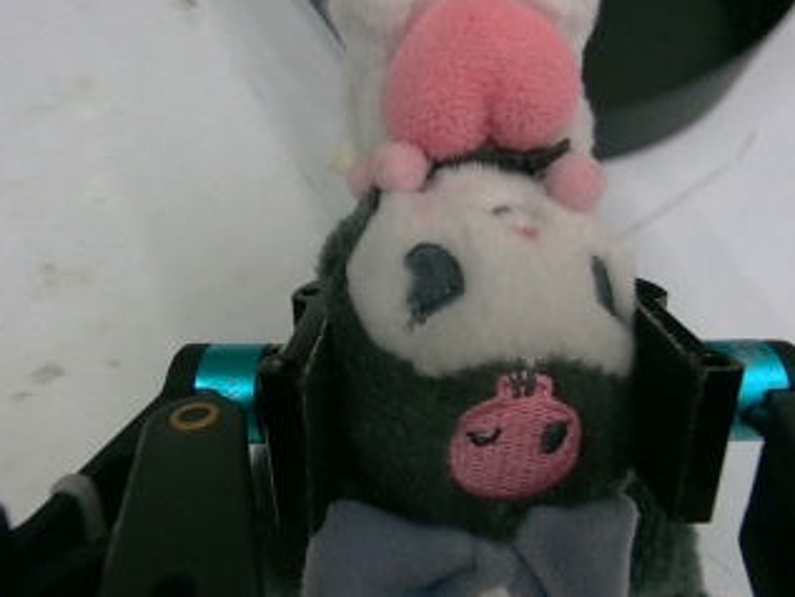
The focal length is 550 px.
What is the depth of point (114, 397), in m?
0.16
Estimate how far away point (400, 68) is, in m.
0.07
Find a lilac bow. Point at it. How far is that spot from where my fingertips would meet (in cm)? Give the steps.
Where the fingertips would meet: pixel (459, 327), depth ≈ 11.2 cm
Lilac bow: pixel (377, 555), depth ≈ 6.1 cm
Ahead = object depth - fingertip depth = 6.1 - 11.2 = -5.1 cm
Right of the fingertips ≈ -1.3 cm
Down from the fingertips ≈ 2.3 cm
Total distance = √(ahead² + right² + down²) = √((-5.1)² + (-1.3)² + 2.3²) = 5.7 cm
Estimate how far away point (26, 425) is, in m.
0.16
